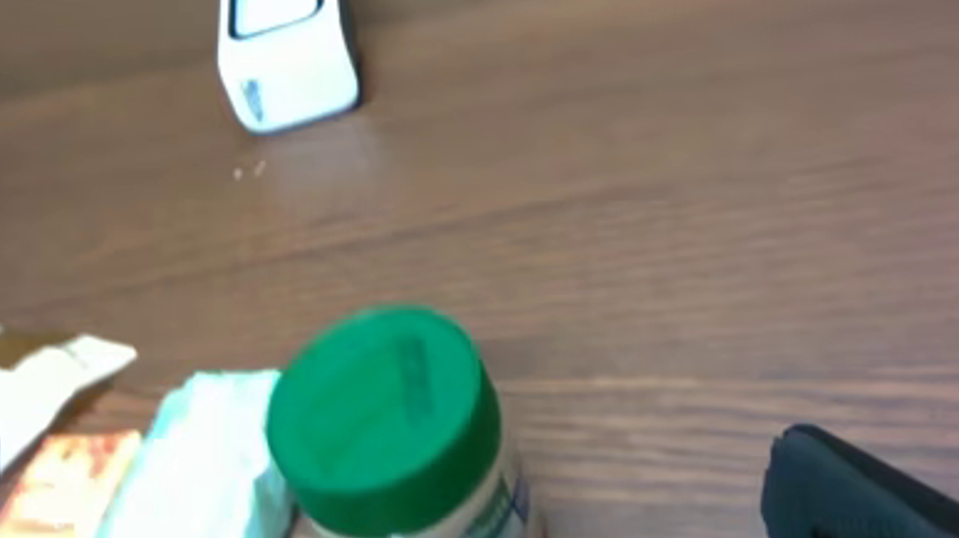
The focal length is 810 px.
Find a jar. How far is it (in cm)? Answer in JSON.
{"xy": [395, 454], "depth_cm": 21.1}
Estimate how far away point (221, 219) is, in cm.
49.9
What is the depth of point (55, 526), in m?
0.304
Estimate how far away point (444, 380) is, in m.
0.226
